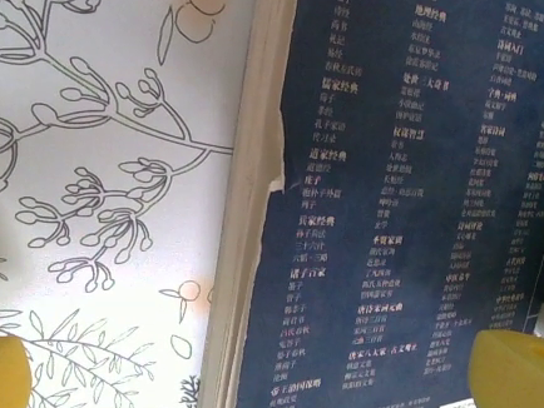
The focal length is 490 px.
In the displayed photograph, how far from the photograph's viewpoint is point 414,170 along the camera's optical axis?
0.455 ft

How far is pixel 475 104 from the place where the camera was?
5.64 inches

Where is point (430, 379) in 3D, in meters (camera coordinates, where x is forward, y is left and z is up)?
(0.164, -0.051, -0.057)

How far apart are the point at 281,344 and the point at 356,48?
0.079 metres

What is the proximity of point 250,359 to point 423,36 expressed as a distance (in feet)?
0.314

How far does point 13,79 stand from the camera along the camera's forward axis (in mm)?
100

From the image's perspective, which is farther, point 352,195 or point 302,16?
point 352,195

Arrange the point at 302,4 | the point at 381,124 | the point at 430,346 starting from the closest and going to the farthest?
the point at 302,4 → the point at 381,124 → the point at 430,346

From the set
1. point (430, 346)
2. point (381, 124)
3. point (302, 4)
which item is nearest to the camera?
point (302, 4)

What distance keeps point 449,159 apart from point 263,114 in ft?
0.203

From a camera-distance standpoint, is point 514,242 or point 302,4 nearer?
point 302,4

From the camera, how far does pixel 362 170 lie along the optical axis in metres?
0.130

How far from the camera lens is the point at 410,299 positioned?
151 mm

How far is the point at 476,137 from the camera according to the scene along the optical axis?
0.147m

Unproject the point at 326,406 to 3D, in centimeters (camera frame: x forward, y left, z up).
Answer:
(14.5, -1.6, -5.8)

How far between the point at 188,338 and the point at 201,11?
87 millimetres

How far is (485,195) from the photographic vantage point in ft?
0.507

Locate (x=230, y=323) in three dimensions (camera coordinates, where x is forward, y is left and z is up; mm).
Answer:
(126, 11, -30)

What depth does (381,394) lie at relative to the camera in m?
0.155

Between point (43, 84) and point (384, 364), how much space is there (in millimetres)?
123

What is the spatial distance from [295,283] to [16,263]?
68 millimetres

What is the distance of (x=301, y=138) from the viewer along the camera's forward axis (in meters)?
0.119
